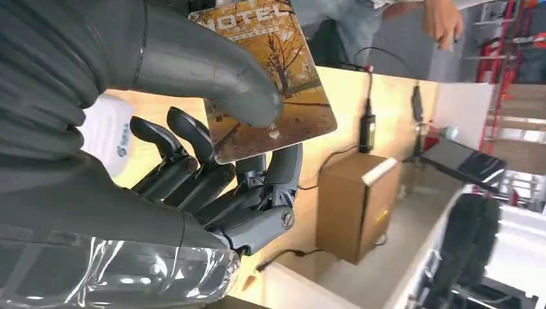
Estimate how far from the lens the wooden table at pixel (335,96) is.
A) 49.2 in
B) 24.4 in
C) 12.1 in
B
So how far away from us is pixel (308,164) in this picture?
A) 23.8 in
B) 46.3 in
A
